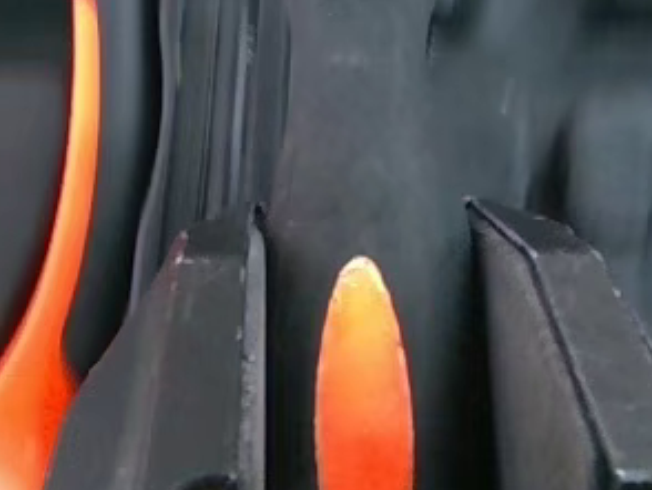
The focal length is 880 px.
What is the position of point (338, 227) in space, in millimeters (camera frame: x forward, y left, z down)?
(84, -1, -2)

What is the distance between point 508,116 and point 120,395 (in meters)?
0.082

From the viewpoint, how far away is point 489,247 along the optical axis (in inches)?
3.33

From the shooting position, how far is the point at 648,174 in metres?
0.126

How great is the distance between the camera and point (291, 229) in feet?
0.285

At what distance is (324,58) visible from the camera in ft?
0.312

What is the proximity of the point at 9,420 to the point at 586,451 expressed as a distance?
7.6 cm

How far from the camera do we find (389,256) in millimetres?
82

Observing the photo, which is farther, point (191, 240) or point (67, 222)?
point (67, 222)

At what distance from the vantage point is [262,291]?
0.254ft

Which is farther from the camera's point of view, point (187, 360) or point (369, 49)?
point (369, 49)

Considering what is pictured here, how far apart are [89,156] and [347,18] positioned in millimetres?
43

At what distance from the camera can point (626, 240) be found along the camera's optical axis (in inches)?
4.90

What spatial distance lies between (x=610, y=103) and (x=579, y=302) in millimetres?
67

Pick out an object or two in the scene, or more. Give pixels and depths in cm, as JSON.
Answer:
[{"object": "black-and-orange screwdriver", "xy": [360, 386], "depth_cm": 7.9}]

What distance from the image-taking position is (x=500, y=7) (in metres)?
0.138

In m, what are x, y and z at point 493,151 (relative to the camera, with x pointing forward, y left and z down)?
(0.127, -0.024, -0.014)
